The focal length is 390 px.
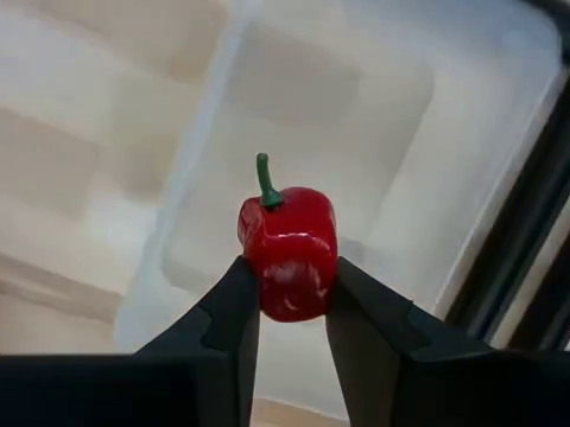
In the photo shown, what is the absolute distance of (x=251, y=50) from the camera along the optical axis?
19.6 cm

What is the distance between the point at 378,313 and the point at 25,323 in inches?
8.28

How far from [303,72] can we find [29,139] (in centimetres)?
14.4

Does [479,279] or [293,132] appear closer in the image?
[293,132]

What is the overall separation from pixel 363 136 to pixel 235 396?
18.1cm

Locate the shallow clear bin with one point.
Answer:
(384,132)

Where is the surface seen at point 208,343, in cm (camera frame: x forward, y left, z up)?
(6.0, 1.2, -2.1)

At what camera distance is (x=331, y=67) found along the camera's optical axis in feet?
0.67

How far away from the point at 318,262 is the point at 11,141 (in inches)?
6.99

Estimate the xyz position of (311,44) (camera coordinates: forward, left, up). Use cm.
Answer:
(20.1, -1.4, 8.8)

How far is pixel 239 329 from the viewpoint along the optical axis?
0.07 m

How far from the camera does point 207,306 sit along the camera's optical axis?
74mm

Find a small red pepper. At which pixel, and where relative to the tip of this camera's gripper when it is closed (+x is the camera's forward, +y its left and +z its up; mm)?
(289, 252), offset (-20, 3, 9)

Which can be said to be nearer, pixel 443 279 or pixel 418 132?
pixel 418 132

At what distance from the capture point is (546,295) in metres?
0.25

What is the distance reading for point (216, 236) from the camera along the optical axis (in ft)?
0.70

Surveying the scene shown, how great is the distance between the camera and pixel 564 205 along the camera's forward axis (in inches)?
9.69

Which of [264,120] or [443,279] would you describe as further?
[443,279]

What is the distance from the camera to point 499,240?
0.24 meters
